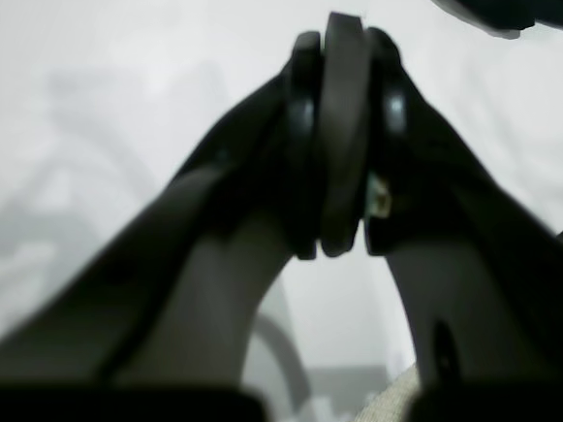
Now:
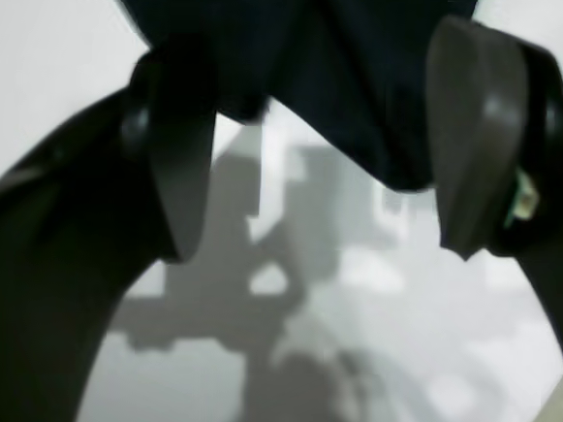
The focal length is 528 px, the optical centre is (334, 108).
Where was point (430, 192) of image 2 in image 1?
hidden
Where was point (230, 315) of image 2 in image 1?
hidden
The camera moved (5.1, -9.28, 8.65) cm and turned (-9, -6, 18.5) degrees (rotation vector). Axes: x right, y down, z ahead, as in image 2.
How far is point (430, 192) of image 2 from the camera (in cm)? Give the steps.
Match in image 1: hidden, so can't triangulate
Depth ≈ 21.5 cm
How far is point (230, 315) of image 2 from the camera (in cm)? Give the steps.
Match in image 1: hidden, so can't triangulate
Depth ≈ 20.5 cm
